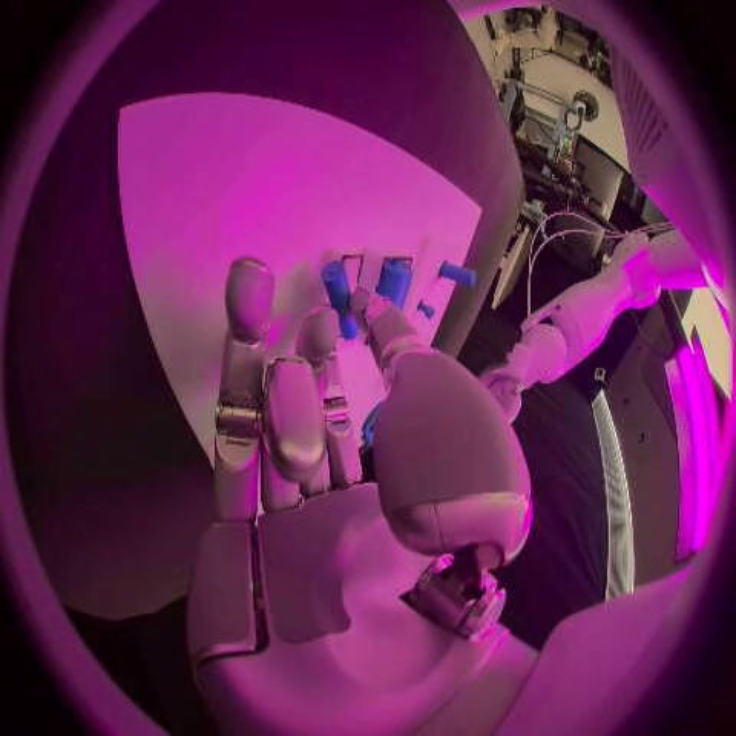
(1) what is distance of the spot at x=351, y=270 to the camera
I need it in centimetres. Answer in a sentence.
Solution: The estimated depth of the spot at x=351, y=270 from the camera is 13.8 centimetres.
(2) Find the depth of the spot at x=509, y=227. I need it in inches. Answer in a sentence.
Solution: The spot at x=509, y=227 appears at a camera distance of 17.7 inches.
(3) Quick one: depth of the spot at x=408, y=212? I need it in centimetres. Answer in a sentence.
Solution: The spot at x=408, y=212 is at a depth of 15.9 centimetres.
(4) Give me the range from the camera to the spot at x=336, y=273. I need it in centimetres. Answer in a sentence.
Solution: Looking through the camera, the spot at x=336, y=273 is about 12.1 centimetres away.
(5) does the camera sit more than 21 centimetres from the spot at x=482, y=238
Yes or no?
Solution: Yes
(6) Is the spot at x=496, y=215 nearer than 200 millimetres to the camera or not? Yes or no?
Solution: No
